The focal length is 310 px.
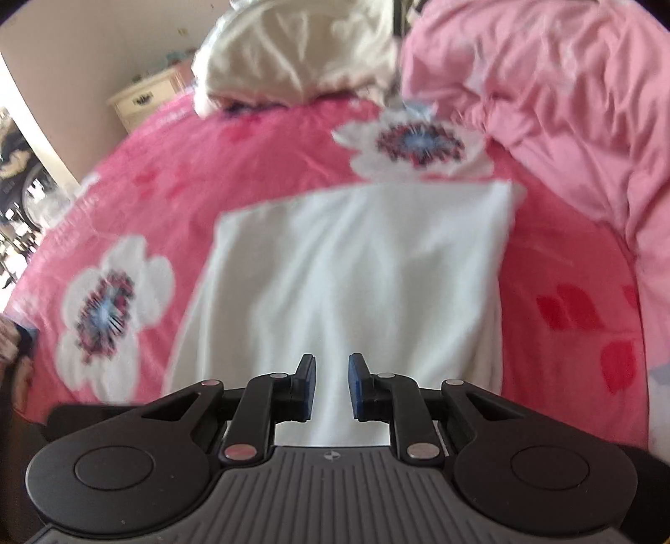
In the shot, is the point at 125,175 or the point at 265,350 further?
the point at 125,175

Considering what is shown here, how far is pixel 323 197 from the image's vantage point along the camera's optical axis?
285 mm

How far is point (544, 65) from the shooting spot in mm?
173

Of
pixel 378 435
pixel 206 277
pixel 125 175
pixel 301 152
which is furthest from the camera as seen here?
pixel 125 175

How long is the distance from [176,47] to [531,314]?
1.880m

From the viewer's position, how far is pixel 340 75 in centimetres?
43.8

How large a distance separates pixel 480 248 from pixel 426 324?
2.54 inches

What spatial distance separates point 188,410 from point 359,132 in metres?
0.432

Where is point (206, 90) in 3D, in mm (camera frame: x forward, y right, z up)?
(466, -234, 364)

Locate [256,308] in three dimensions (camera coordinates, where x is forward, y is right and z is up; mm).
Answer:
(241, -59, -18)

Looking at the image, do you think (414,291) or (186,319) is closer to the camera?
(414,291)

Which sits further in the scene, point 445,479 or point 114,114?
point 114,114

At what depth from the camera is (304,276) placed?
0.240 m

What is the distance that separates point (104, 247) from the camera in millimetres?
389

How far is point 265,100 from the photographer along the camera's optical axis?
1.604 feet

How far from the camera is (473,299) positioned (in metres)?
0.180

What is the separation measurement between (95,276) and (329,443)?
0.402 metres

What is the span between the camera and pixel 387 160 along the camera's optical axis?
357mm

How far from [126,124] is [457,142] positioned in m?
1.611

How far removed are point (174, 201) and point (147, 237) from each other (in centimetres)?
7.0

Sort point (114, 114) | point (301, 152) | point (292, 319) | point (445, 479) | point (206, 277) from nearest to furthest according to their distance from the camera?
point (445, 479), point (292, 319), point (206, 277), point (301, 152), point (114, 114)

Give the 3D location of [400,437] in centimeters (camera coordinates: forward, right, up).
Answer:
(6.1, 1.5, -3.3)

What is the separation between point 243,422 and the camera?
0.214 ft
